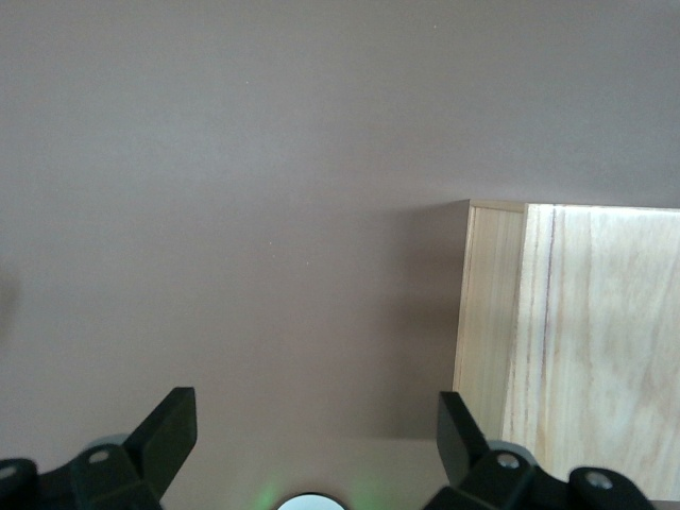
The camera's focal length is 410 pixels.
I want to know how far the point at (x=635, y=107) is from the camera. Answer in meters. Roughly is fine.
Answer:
It's roughly 0.62 meters from the lens.
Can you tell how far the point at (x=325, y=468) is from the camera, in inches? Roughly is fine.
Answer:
Looks like 28 inches.
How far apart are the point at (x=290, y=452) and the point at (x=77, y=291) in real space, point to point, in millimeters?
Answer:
446 millimeters
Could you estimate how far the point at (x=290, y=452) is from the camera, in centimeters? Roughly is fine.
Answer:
Approximately 71 centimeters.
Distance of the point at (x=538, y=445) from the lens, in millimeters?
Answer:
I'd say 476 millimeters.
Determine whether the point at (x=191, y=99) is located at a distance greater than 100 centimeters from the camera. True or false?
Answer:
false
